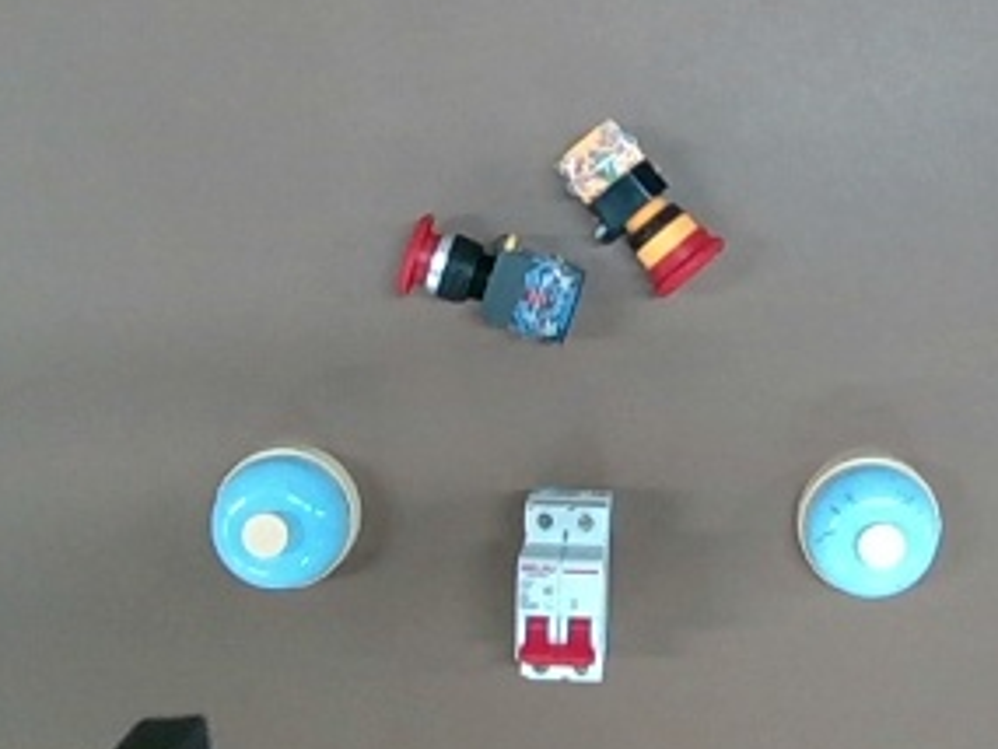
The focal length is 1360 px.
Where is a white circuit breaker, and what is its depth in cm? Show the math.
Pixel: (565, 519)
Edges: (559, 681), (566, 492)
Size in pixels = √((566 − 559)² + (681 − 492)²) = 189 px
Physical size ≈ 7.8 cm
Depth = focal length × physical size / size in pixels = 1360 × 7.8 / 189 = 56.1 cm
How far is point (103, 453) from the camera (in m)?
0.618
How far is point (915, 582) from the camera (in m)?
0.628
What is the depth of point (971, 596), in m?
0.629
